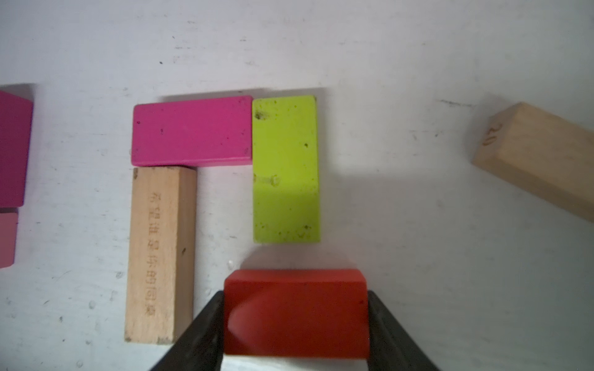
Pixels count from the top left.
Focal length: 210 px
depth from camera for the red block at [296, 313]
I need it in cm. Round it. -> 8 cm
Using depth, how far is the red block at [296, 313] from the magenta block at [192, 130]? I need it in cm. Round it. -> 9 cm
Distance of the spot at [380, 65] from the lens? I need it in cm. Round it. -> 11 cm
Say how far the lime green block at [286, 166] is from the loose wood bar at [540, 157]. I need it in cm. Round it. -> 10 cm
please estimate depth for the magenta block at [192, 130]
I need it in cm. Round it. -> 10 cm
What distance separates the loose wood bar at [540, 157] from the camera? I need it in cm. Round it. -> 8 cm
